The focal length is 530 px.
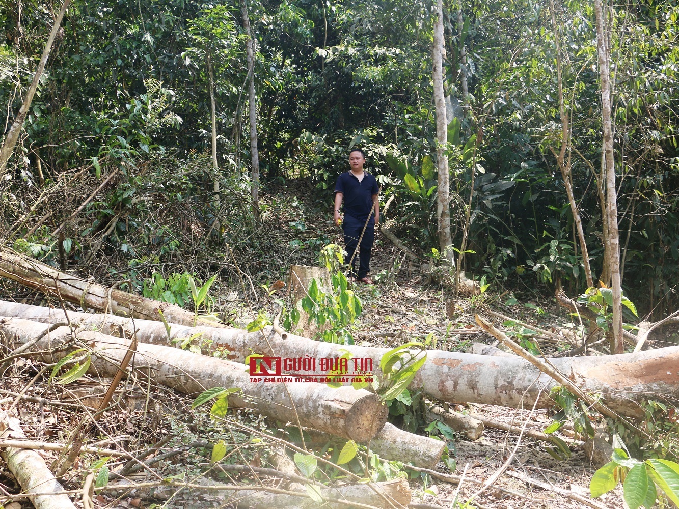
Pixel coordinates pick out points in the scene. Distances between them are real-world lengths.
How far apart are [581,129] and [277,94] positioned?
5592 millimetres

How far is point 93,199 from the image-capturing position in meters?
5.64

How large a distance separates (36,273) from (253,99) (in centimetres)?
390

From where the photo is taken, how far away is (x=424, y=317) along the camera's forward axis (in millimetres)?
5376

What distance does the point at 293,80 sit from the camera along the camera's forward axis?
9.30m

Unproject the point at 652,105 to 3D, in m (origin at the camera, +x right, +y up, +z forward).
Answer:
(2.89, 1.37, 4.88)

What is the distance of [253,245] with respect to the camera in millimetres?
6630

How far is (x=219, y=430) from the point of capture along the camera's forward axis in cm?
261

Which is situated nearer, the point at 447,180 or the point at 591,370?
the point at 591,370

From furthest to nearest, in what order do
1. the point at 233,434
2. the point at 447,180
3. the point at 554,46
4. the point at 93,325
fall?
1. the point at 447,180
2. the point at 554,46
3. the point at 93,325
4. the point at 233,434

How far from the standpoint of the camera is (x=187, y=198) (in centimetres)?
624

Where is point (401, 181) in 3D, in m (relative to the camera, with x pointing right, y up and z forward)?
(0.90, 1.06, 7.72)

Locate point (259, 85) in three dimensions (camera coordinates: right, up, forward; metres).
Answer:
(-1.14, 2.42, 7.59)

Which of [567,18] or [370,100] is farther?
[370,100]

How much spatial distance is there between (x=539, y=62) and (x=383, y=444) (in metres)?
4.30

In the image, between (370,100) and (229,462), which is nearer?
(229,462)

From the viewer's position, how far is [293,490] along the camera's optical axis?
2.33 metres

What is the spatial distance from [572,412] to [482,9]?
6.18 meters

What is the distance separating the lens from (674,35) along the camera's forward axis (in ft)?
15.8

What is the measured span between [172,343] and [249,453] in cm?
119

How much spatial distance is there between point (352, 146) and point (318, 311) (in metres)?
5.22

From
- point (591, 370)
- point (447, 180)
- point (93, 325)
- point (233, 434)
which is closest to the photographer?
point (233, 434)

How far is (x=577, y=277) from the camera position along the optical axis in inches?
238
